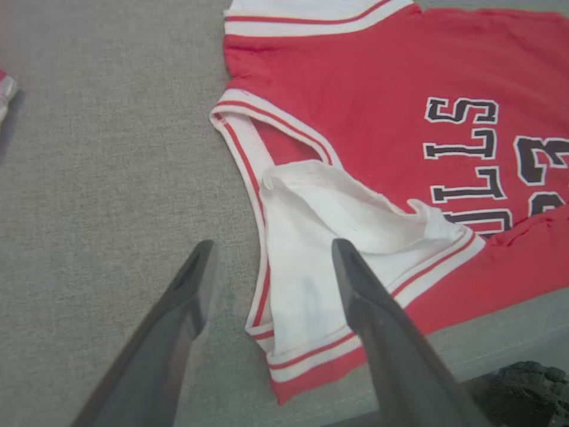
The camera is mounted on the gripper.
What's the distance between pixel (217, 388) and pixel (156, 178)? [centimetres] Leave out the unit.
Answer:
12.8
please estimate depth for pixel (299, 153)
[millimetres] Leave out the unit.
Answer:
193
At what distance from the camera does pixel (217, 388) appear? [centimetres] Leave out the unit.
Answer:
15.9
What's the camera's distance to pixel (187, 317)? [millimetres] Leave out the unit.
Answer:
79
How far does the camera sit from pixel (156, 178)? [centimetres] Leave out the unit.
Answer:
17.6
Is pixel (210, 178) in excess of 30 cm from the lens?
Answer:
No
